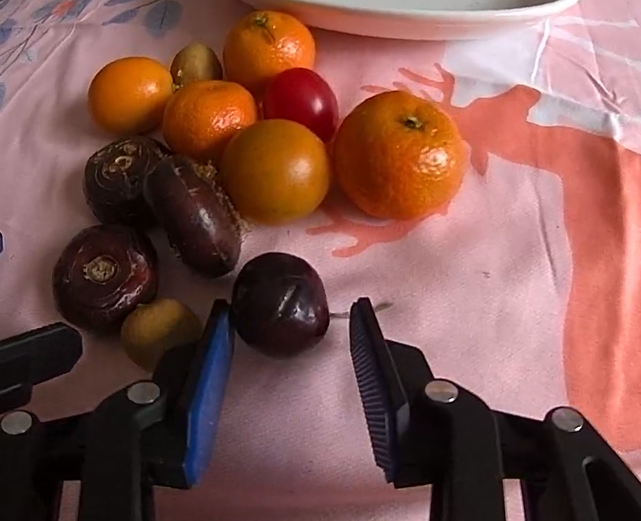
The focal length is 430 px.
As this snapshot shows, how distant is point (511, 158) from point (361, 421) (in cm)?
11.7

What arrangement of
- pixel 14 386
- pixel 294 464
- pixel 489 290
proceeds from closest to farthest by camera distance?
pixel 14 386
pixel 294 464
pixel 489 290

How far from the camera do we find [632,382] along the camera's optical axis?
118mm

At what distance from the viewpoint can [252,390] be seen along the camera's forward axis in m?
0.13

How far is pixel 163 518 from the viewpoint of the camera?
0.353ft

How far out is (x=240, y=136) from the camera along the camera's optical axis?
13.8 centimetres

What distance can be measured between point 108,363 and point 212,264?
0.05m

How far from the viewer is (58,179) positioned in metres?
0.17

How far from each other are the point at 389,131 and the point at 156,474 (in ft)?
0.37

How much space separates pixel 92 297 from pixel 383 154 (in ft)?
0.34

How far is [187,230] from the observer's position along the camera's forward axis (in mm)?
121

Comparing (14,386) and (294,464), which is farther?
(294,464)

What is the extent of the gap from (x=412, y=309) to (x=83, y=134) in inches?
6.73

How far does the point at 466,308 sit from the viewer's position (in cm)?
13.6

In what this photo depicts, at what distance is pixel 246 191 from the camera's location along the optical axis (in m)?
0.14

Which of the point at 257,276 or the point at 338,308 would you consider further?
the point at 338,308

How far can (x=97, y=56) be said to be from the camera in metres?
0.21

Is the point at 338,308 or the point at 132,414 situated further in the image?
the point at 338,308

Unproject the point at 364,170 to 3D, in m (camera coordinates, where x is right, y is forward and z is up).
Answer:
(0.014, 0.133, 0.028)

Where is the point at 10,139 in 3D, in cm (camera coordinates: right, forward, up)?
(-17.2, 18.6, 6.2)

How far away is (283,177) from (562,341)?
110 mm

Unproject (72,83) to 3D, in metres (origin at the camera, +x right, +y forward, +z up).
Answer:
(-0.143, 0.201, 0.098)

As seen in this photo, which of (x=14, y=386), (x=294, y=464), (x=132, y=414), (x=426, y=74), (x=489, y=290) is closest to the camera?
(x=132, y=414)
